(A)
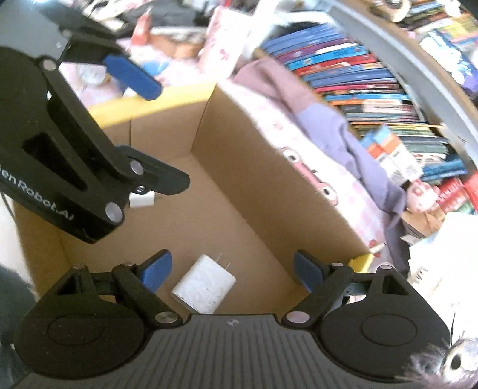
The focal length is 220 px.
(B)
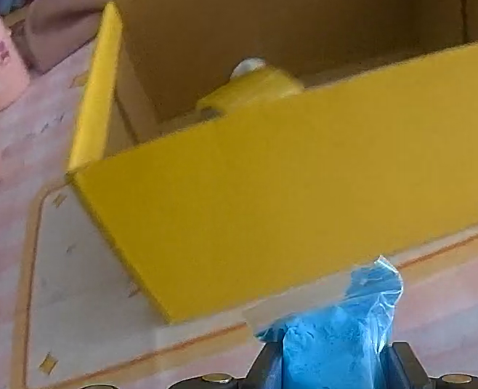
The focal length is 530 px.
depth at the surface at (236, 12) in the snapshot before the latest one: 0.333 metres
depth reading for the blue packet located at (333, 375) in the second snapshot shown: 0.113 metres
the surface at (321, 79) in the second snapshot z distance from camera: 0.430 metres
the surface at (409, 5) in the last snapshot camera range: 0.401 metres
